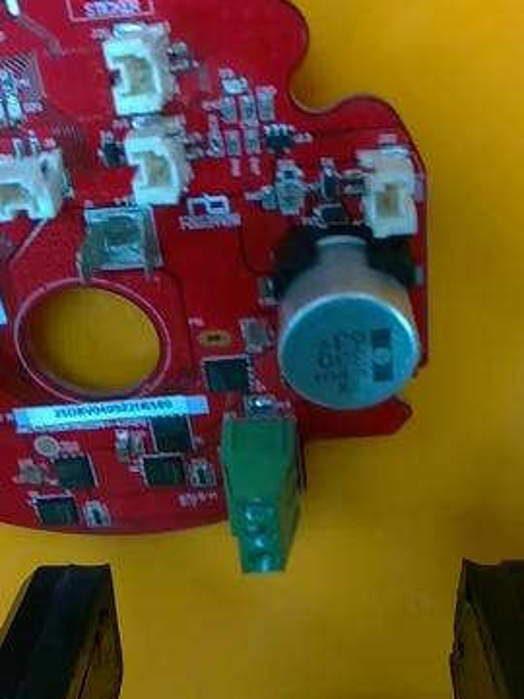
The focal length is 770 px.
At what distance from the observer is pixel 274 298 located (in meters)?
0.10

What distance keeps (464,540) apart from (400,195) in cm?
6.6

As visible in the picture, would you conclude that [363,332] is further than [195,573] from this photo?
No

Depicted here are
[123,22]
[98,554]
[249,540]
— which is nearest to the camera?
[123,22]

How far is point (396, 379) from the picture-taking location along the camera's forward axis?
0.286 feet

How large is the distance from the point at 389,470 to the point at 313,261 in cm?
4.5

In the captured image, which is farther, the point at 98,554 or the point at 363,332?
the point at 98,554

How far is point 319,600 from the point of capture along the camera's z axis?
13.4 cm

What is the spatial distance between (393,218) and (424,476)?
5.0cm

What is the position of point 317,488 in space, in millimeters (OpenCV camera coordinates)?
(9, 21, 124)

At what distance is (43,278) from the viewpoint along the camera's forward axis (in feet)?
0.33

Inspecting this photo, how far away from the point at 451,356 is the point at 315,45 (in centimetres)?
4.9

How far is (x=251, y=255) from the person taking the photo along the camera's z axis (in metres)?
0.10

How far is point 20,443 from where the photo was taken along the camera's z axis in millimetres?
117

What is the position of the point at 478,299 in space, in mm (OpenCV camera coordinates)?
(31, -7, 108)

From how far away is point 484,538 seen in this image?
12.7 cm

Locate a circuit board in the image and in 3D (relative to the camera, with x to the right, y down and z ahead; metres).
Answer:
[134, 247], at (-0.016, -0.013, 0.095)

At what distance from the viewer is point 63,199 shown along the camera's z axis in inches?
3.56
